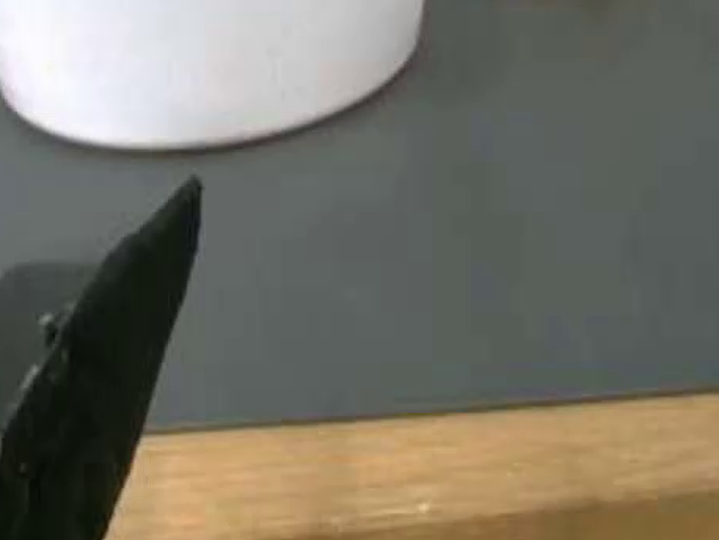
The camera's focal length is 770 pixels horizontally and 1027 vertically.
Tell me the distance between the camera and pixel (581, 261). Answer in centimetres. 23.3
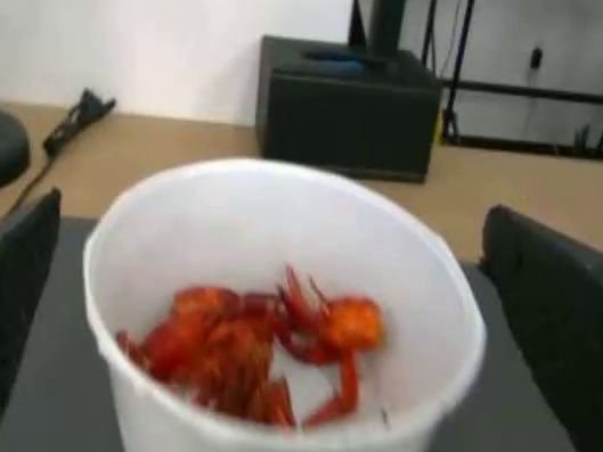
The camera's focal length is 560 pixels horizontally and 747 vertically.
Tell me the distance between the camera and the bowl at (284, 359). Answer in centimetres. 39.8
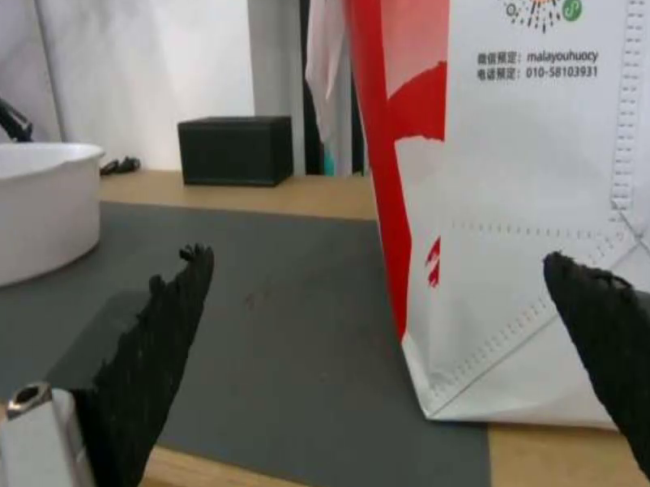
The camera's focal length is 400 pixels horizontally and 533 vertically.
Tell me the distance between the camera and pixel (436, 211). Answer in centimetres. 23.3
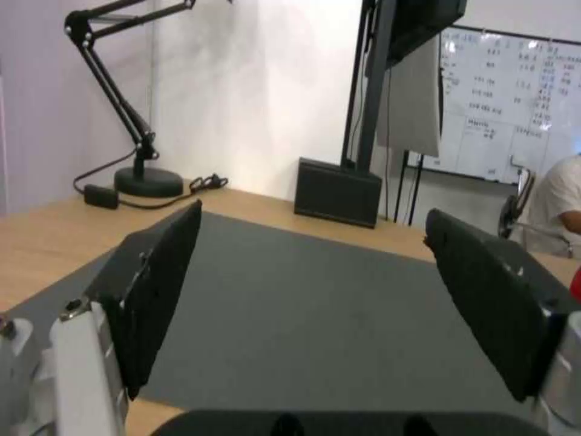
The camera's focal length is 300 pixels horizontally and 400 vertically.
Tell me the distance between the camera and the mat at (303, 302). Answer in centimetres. 35.9
